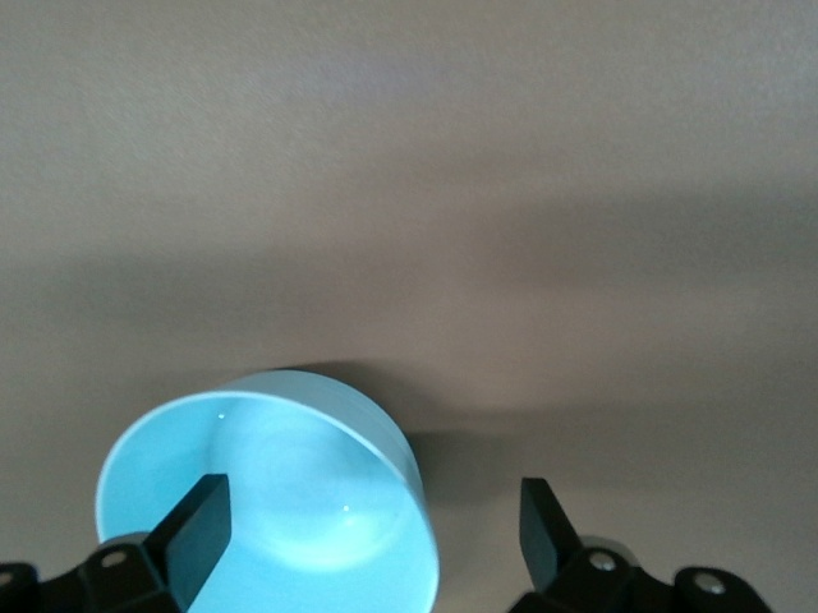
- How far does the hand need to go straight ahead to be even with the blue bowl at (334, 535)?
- 4.6 centimetres.
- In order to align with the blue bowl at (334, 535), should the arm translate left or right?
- Left.
